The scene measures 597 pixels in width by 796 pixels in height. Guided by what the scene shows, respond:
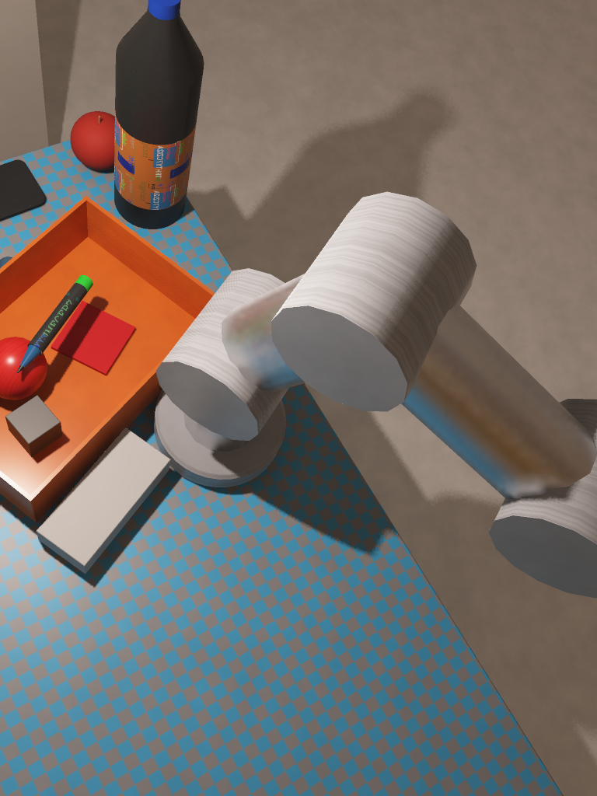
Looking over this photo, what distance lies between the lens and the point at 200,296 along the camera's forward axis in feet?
3.160

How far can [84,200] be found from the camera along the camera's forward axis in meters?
0.962

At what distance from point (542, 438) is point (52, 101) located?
1.559m

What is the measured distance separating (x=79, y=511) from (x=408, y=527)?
2.868 feet

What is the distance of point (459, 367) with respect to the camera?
0.610 m

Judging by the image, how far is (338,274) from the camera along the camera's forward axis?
1.906ft

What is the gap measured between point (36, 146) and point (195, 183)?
1.173ft

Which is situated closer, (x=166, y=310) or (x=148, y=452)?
(x=148, y=452)

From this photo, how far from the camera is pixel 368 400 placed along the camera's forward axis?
2.051 ft

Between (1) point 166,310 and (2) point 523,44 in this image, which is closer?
(1) point 166,310

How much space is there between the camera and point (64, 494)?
0.898 m

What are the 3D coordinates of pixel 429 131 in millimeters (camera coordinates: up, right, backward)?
(632, 311, -2032)

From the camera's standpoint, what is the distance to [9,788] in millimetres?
778

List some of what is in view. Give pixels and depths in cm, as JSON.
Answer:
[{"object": "tile", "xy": [93, 337], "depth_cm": 96.9}]

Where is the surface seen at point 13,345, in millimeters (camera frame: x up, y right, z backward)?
(54, -293, -881)

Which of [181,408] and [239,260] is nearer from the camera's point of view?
[181,408]

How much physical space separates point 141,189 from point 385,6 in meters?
1.469

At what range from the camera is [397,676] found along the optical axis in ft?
2.920
